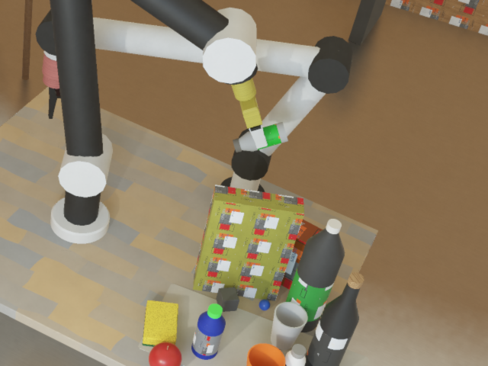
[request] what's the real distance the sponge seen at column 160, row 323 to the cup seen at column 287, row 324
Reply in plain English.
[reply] About 1.0 ft.
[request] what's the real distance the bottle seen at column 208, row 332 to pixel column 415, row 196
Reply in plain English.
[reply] About 6.1 ft.
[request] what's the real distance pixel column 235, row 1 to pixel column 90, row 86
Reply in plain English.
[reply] About 8.7 ft.
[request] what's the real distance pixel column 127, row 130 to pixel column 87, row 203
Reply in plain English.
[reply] About 1.5 ft.
